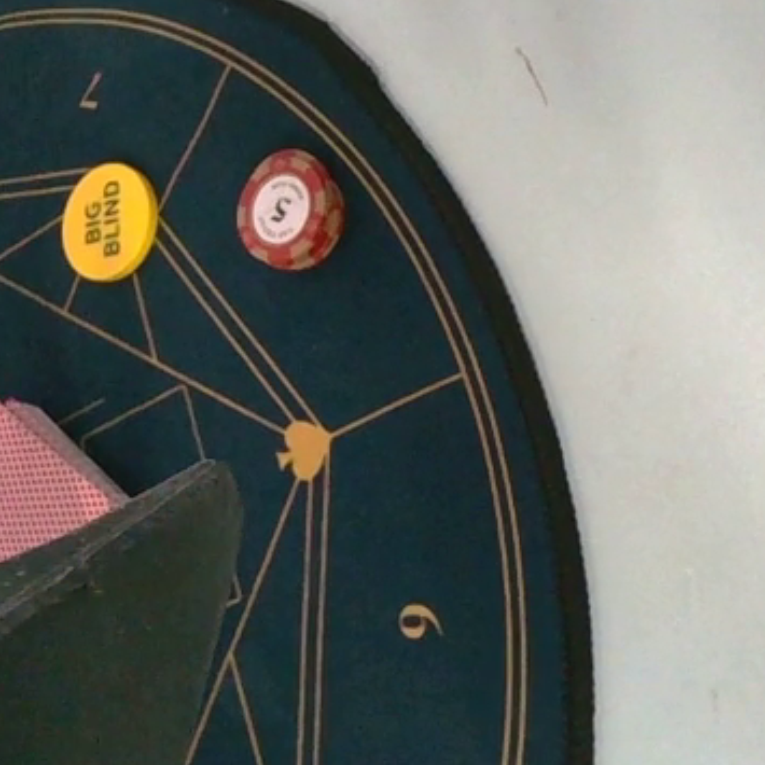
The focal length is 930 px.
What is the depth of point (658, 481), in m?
0.295
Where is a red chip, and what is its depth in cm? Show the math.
Position in the image: (291, 205)
Endpoints: (250, 252), (326, 176)
Apparent size = √((326 − 250)² + (252 − 176)²) = 107 px
Physical size ≈ 4.1 cm
Depth = focal length × physical size ÷ apparent size = 930 × 4.1 ÷ 107 = 35.6 cm
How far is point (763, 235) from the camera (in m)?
0.289
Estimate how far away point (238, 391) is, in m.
0.360
